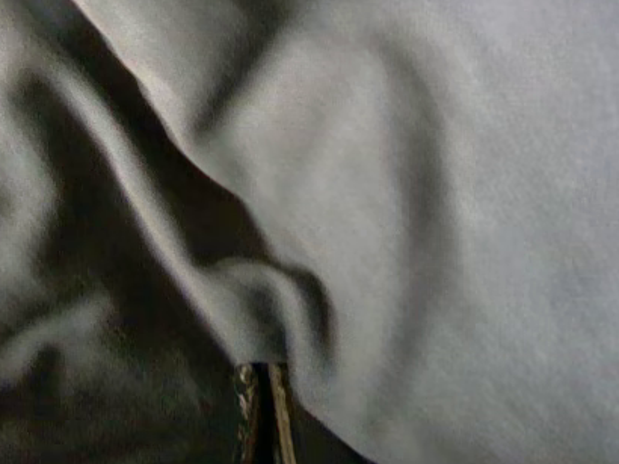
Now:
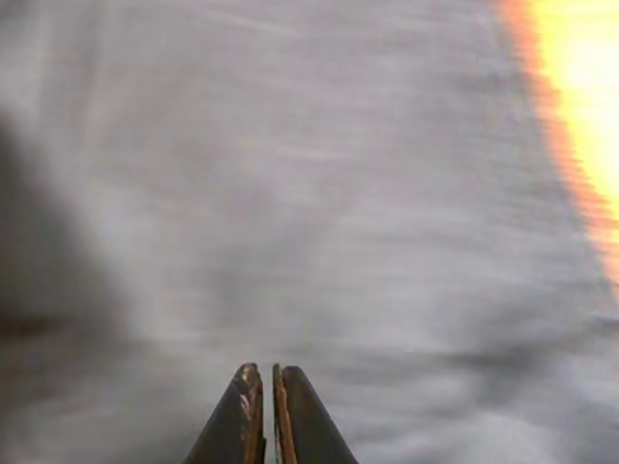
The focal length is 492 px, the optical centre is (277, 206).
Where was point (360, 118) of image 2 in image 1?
out of view
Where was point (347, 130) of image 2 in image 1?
out of view
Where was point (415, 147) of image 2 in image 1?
out of view
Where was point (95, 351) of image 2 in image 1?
out of view
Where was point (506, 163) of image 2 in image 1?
out of view
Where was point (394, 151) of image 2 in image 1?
out of view
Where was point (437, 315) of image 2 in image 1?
out of view
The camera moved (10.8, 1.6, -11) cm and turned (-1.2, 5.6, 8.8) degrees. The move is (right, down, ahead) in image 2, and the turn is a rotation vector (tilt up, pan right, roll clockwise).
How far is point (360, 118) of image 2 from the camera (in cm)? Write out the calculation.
Match in image 1: out of view, so can't triangulate
Estimated depth ≈ 14.0 cm
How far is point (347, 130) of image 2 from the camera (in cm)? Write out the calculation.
Match in image 1: out of view, so can't triangulate
Estimated depth ≈ 14.2 cm
